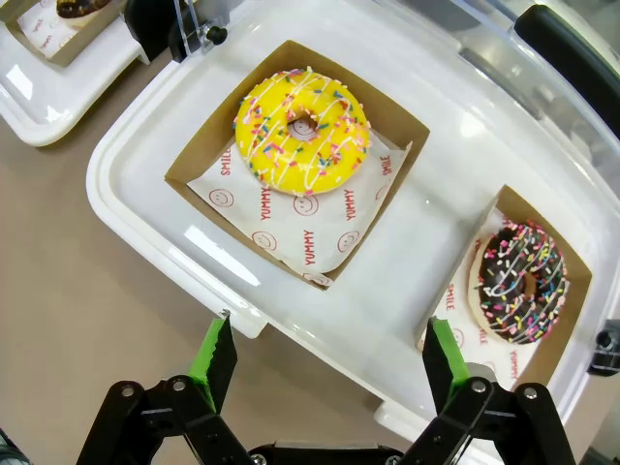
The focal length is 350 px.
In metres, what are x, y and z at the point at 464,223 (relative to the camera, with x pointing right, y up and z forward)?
(0.122, 0.014, 0.265)

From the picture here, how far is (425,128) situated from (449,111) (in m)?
0.060

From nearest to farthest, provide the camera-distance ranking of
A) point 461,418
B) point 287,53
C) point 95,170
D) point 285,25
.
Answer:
point 461,418, point 95,170, point 287,53, point 285,25

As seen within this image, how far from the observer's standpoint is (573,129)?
270mm

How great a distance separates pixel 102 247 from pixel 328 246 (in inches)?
6.82

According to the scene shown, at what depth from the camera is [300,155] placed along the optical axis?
0.223 metres

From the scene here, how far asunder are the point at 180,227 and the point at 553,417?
23.6cm

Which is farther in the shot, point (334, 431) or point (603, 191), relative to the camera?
point (603, 191)

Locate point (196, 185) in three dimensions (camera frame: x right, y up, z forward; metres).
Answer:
(-0.082, 0.039, 0.242)

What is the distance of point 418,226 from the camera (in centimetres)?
26.1

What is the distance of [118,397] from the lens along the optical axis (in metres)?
0.088

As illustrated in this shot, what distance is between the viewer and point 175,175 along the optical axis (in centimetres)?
22.6

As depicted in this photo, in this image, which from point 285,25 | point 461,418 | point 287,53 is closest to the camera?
point 461,418

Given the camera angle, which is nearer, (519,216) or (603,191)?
(519,216)

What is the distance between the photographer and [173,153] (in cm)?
24.4

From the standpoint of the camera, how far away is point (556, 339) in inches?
9.67

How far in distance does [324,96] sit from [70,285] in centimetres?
24.1

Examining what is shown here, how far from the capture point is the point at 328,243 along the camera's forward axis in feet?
0.822

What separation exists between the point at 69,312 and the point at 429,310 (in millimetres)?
278

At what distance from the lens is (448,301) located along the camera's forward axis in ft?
0.791

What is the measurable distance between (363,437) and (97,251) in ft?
0.822

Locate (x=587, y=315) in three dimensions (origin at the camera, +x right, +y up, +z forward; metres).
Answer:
(0.255, -0.069, 0.252)

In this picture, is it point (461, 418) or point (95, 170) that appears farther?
point (95, 170)
